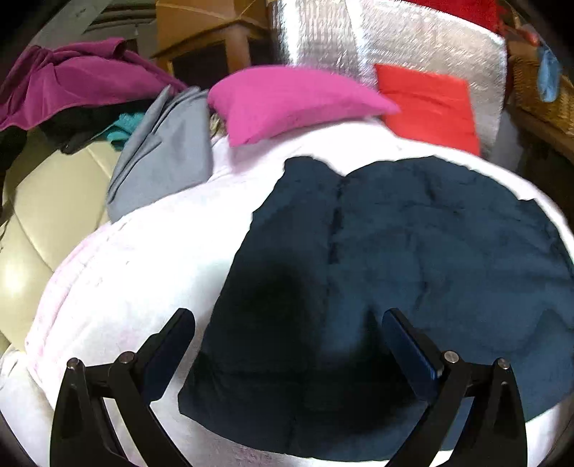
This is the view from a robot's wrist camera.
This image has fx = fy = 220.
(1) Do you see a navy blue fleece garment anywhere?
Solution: yep
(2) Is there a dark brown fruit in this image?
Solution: nope
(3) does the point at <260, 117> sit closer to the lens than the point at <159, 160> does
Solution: yep
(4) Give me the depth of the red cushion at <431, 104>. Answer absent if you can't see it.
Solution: 514 mm
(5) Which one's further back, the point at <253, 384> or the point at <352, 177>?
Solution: the point at <352, 177>
